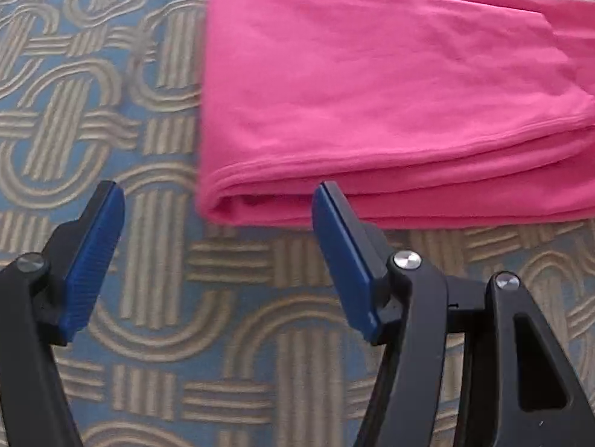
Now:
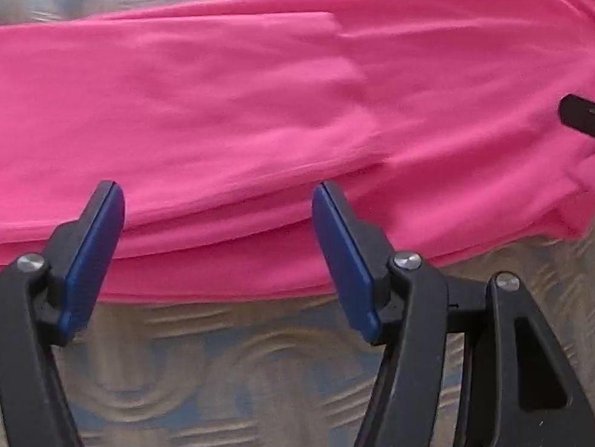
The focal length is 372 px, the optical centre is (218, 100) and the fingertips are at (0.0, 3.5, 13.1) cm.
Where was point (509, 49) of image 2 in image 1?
out of view
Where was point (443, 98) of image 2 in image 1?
out of view
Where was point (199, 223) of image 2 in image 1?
[503, 157]
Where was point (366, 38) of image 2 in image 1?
[564, 38]
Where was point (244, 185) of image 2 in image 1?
[530, 129]
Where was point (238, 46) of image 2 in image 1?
[494, 28]
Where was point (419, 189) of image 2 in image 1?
out of view
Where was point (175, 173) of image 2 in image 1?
[481, 117]
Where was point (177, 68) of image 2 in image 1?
[459, 37]
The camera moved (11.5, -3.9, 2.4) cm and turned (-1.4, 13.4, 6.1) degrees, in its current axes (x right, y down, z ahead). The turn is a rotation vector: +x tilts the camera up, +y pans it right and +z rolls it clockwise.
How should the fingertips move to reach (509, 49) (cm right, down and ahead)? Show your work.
Same point in image 1: out of view, so can't triangulate
Estimated depth ≈ 21.7 cm
Right of the camera ≈ 22.1 cm
Down from the camera ≈ -3.9 cm
Offset = (right, down, depth) - fingertips = (22.1, -3.9, 21.7) - (0.0, 3.5, 13.1) = (22.1, -7.4, 8.6) cm
Would closing now pinch that exact spot? no
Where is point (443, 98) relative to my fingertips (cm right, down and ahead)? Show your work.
Same point in image 1: out of view, so can't triangulate
Estimated depth ≈ 19.1 cm
Right of the camera ≈ 13.3 cm
Down from the camera ≈ -0.1 cm
Offset = (right, down, depth) - fingertips = (13.3, -0.1, 19.1) - (0.0, 3.5, 13.1) = (13.3, -3.6, 6.0) cm
Would closing now pinch that exact spot? no
